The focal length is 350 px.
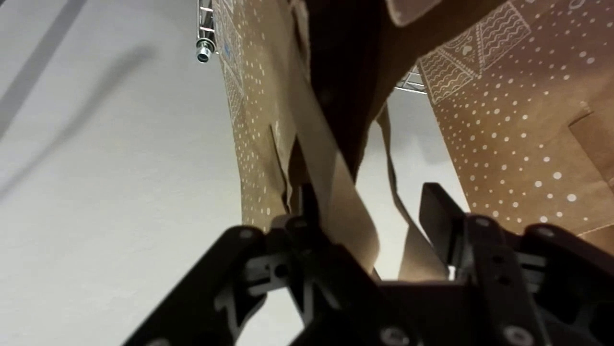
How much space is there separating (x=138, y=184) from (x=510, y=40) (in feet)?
1.643

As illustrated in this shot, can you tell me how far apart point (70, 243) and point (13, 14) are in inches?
20.17

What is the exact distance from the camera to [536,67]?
292mm

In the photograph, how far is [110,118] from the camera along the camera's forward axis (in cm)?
57.9

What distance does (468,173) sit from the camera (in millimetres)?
325

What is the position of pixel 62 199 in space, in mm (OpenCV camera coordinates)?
(-340, 35, 485)

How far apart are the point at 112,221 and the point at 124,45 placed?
38.6 cm

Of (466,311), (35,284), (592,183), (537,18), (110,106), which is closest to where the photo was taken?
(466,311)

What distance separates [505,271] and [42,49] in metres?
0.799

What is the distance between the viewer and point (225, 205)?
0.532 meters

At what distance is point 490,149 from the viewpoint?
0.310 m

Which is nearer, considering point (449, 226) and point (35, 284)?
point (449, 226)

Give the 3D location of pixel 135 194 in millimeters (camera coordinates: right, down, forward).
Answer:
(-254, 30, 513)

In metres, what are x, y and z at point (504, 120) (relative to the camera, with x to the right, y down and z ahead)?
(0.169, -0.046, 0.304)

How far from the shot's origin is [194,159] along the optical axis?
22.36 inches

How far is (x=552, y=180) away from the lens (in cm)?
26.0

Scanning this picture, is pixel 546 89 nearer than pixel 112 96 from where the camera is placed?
Yes

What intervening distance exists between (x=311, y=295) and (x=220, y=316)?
0.090ft

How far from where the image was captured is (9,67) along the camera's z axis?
0.594 meters

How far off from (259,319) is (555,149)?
14.62 inches

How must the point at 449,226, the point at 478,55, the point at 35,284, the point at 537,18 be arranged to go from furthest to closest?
1. the point at 35,284
2. the point at 478,55
3. the point at 537,18
4. the point at 449,226

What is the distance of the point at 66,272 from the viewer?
1.425 feet

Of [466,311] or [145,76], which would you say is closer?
[466,311]
